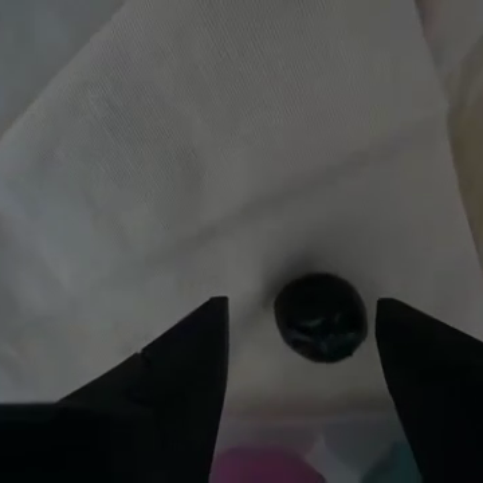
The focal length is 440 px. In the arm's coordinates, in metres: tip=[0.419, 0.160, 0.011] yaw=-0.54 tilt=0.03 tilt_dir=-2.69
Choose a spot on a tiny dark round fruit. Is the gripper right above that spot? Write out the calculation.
Tiny dark round fruit: pixel (321, 318)
Spot straight below the gripper: (304, 320)
Error right in the picture: about 0.003 m
Error up in the picture: about 0.001 m
Picture right, in the arm's axes = (cos(yaw), sin(yaw)) = (cos(-0.54), sin(-0.54)) = (0.858, -0.514)
Picture up, in the arm's axes = (-sin(yaw), cos(yaw)) = (0.514, 0.858)
Move = error right * picture right + error up * picture up = 0.003 * (0.858, -0.514) + 0.001 * (0.514, 0.858) = (0.003, -0.001) m
Target = tip + move = (0.419, 0.160) + (0.003, -0.001) = (0.422, 0.159) m
Length of the move = sqrt(0.003^2 + (-0.001)^2) = 0.003 m
Lined up (within 0.02 m)? 0.003 < 0.02, so yes
